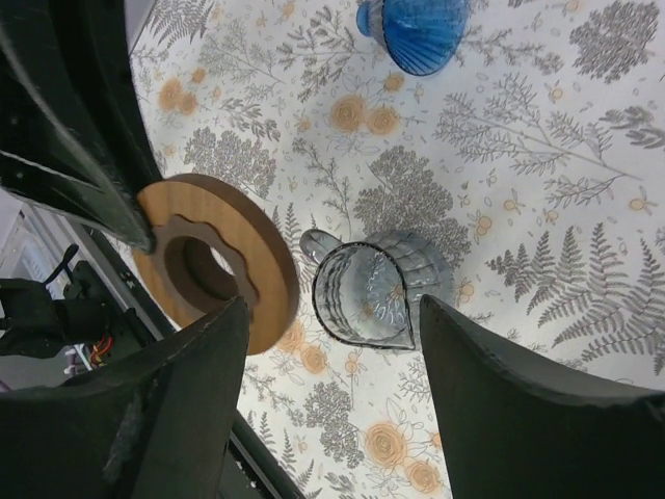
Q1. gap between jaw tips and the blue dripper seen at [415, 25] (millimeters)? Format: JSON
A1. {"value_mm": 310}

